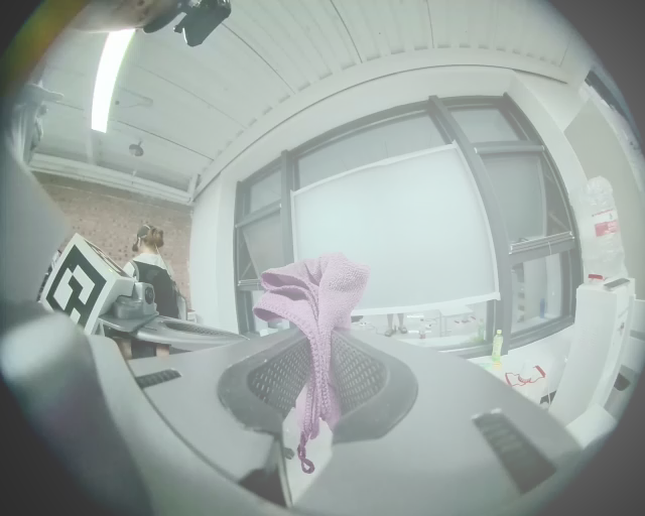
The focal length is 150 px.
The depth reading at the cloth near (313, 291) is 10.6 centimetres.
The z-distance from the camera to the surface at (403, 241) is 104.9 centimetres.
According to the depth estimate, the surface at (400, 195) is 107.1 centimetres from the camera.
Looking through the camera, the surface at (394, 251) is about 107.6 centimetres away.
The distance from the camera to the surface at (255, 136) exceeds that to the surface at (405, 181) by 30.8 centimetres.
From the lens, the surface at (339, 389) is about 8.6 centimetres away.
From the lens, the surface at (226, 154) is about 156.3 centimetres away.
